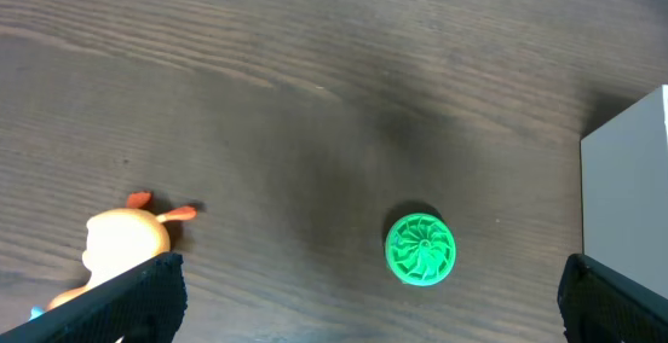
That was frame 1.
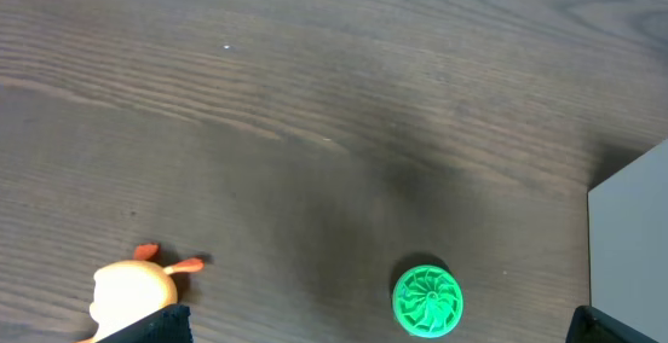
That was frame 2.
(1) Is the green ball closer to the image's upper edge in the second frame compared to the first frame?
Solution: no
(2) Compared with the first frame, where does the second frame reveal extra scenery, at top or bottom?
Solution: top
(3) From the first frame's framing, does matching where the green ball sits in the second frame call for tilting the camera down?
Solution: no
